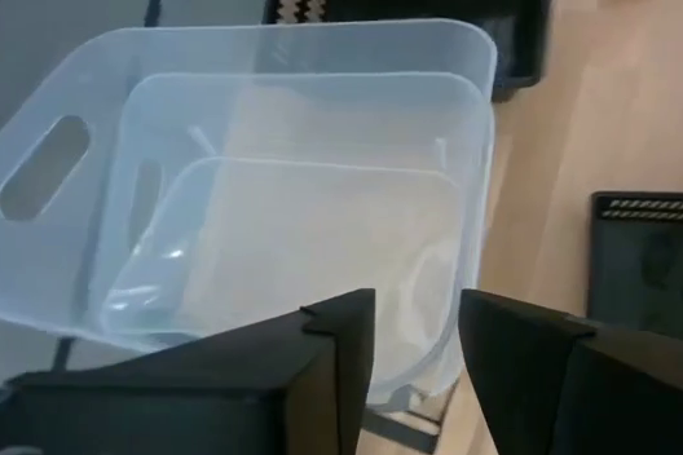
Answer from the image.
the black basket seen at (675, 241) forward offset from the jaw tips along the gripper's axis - 22.8 cm.
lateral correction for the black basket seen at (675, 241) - Right.
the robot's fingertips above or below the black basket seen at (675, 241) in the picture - Below.
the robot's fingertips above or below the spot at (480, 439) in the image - Above.
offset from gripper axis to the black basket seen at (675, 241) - Right by 23.4 cm / down by 6.6 cm.
